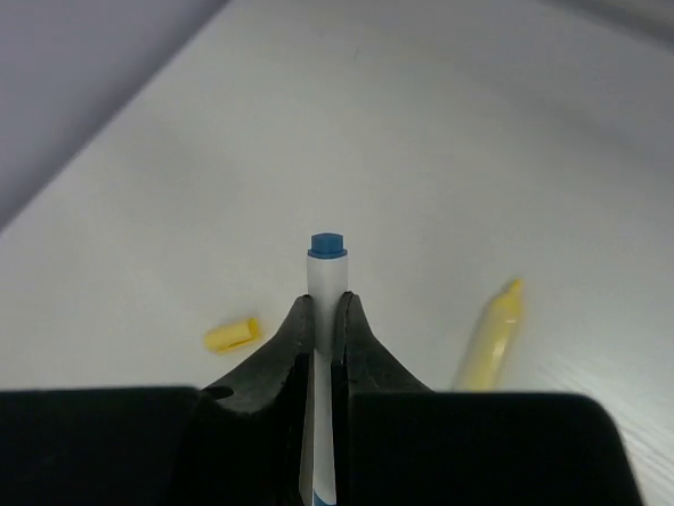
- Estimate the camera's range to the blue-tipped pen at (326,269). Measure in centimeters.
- About 13.7 centimeters from the camera.
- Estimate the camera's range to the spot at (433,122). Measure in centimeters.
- About 37.1 centimeters from the camera.
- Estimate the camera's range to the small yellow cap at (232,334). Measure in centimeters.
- About 33.7 centimeters from the camera.
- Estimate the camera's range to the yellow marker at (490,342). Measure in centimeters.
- About 29.1 centimeters from the camera.
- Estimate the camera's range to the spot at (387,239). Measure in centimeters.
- About 34.7 centimeters from the camera.
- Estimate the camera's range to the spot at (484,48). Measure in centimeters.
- About 38.3 centimeters from the camera.
